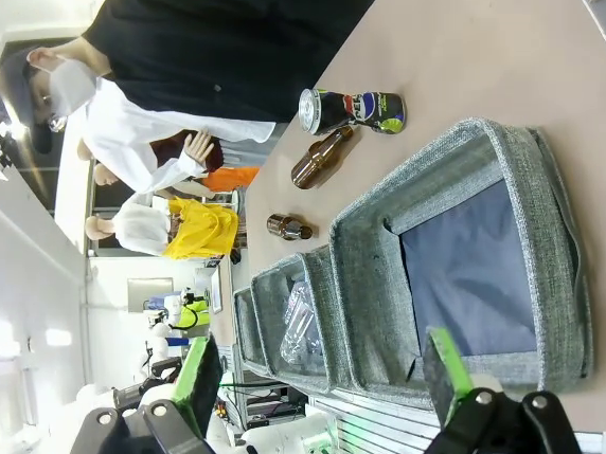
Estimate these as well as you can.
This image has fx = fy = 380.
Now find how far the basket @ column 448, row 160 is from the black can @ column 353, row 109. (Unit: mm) 169
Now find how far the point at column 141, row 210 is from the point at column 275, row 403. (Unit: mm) 1676
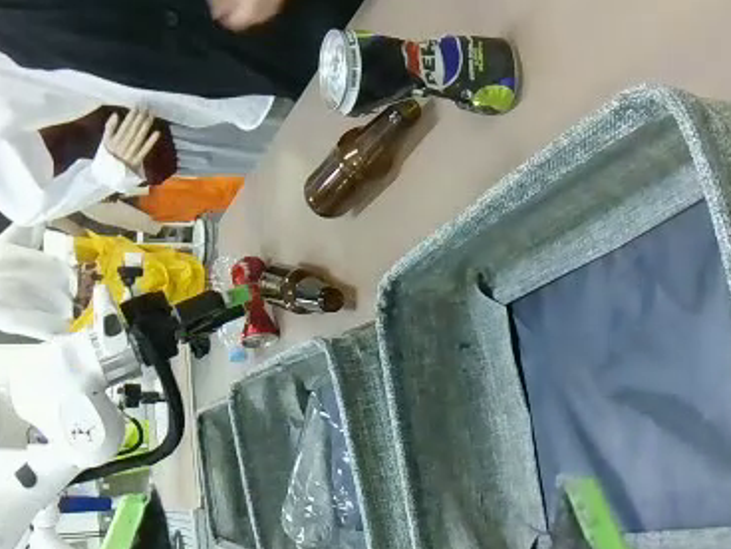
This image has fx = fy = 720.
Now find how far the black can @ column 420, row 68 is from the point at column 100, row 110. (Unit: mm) 1015
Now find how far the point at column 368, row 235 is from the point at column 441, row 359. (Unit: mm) 247
